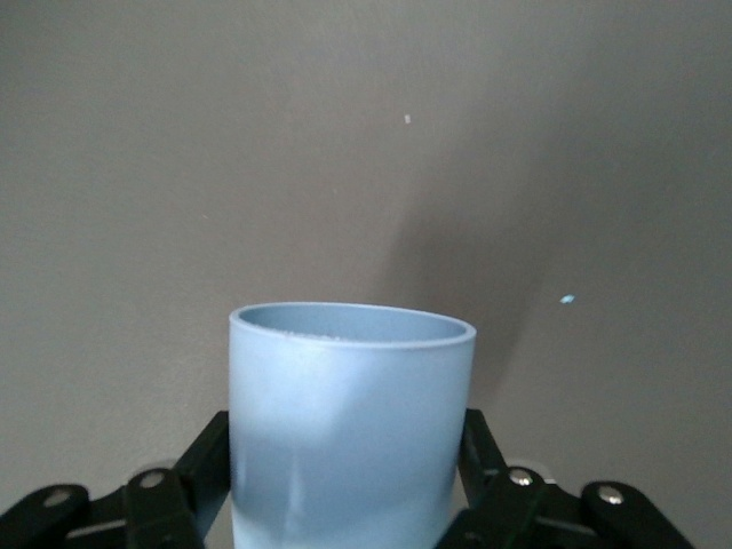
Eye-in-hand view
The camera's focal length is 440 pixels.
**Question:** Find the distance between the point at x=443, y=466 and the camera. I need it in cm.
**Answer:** Roughly 12.3 cm

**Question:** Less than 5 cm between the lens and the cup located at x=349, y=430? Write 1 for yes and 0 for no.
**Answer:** 0

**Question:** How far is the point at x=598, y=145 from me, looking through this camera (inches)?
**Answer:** Roughly 11.1 in

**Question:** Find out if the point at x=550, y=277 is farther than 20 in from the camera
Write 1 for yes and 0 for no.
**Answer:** 0

